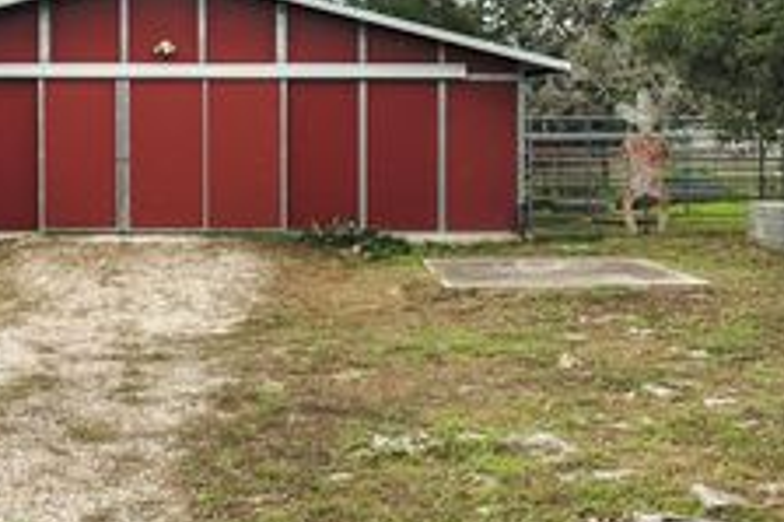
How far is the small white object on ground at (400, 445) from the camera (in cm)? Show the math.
Opposite edges: (369, 442), (425, 445)
Actual size ≈ 30.4 cm
Apparent size = √((425 − 369)² + (445 − 442)²) = 56 px
Focal length ≈ 1250 px
Distance = focal length × actual size ÷ apparent size = 1250 × 30.4 ÷ 56 = 678.6 cm
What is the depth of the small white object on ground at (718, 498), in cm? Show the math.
Opposite edges: (689, 487), (747, 505)
Actual size ≈ 26.8 cm
Apparent size = √((747 − 689)² + (505 − 487)²) = 61 px
Distance = focal length × actual size ÷ apparent size = 1250 × 26.8 ÷ 61 = 549.2 cm
